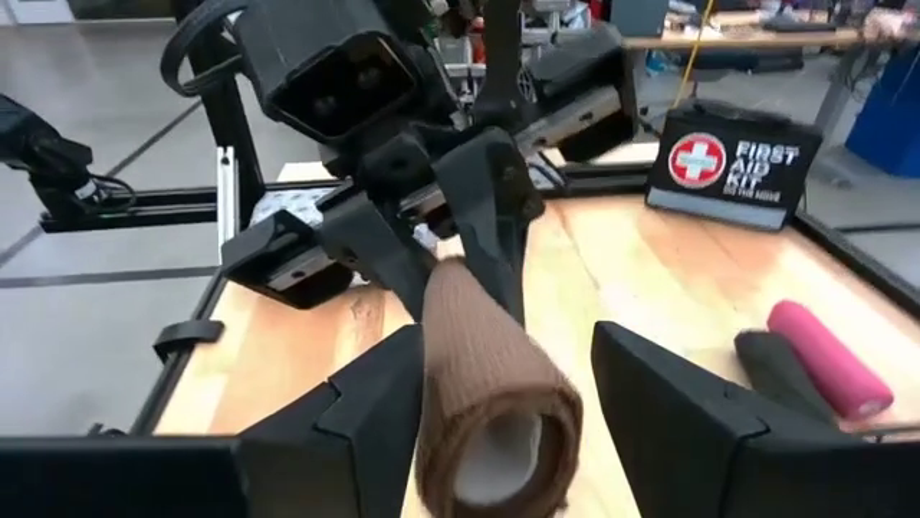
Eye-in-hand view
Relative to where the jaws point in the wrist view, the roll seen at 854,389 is 167 millimetres down.
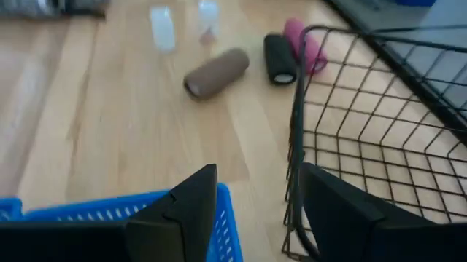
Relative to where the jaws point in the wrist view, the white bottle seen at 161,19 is 91 millimetres up.
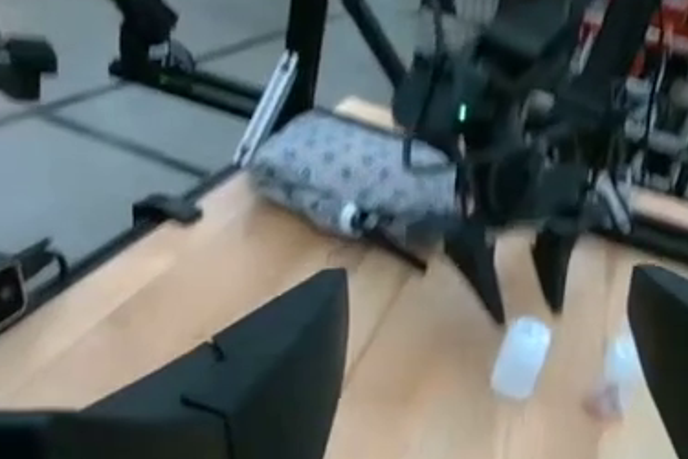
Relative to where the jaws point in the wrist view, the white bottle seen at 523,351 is 211 millimetres down.
